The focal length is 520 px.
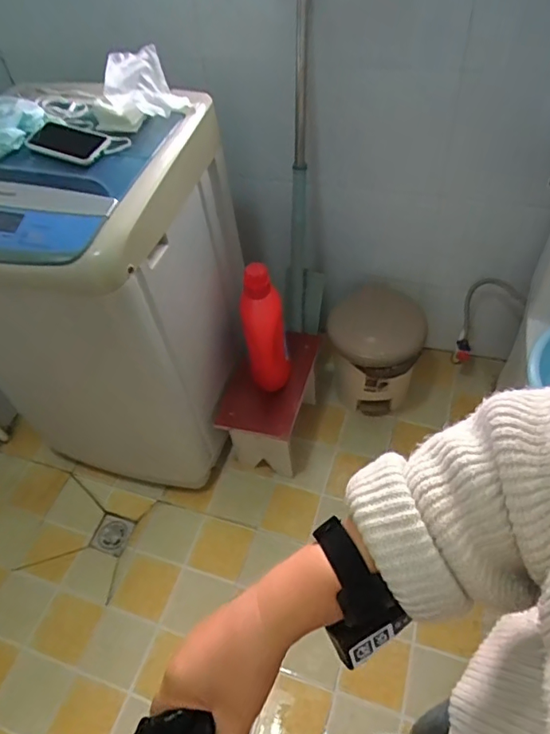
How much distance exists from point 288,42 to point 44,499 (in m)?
1.438

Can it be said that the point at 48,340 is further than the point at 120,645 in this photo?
No

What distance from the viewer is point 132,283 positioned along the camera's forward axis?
0.943 metres

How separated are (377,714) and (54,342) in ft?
3.551

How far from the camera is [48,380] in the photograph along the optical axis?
1172 mm

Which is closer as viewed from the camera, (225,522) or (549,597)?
(549,597)

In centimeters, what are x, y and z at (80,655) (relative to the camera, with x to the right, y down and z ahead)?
(-50.3, 74.4, 133.0)

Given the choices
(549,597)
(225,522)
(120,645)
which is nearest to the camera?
(549,597)

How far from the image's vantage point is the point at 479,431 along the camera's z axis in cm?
36.3

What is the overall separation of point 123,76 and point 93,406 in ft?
2.401

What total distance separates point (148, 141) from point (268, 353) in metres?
0.551

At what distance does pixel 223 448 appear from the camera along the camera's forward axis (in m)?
1.546

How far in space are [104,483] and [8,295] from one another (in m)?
0.844

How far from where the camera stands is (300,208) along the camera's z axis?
4.661 feet

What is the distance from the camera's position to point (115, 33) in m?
1.363

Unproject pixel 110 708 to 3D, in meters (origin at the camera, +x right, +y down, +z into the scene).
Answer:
(-0.402, 0.833, 1.259)

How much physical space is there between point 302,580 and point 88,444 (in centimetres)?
126.7

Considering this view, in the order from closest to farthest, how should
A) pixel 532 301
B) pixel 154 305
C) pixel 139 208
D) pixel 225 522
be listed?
pixel 139 208, pixel 154 305, pixel 532 301, pixel 225 522

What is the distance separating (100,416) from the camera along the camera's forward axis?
1.313 meters

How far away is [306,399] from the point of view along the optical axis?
170.4cm

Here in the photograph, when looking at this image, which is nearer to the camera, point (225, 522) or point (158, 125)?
point (158, 125)

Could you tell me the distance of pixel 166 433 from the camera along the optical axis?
4.443 feet

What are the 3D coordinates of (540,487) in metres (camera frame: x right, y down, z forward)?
(0.164, 0.074, 0.318)
